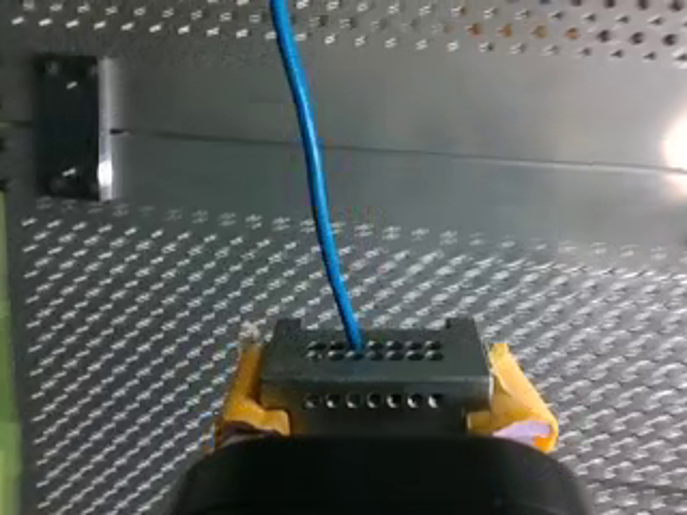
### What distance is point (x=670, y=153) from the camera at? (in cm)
41.4 centimeters or so.

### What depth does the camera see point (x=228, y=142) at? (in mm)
Around 457 millimeters.

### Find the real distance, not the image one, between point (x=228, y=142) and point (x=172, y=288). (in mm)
Best guess: 118 millimeters.

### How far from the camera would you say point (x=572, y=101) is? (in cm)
Roughly 41.6 centimeters.

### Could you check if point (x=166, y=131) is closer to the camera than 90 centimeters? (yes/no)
yes

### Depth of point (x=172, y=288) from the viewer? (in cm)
It's roughly 48.9 centimeters from the lens.

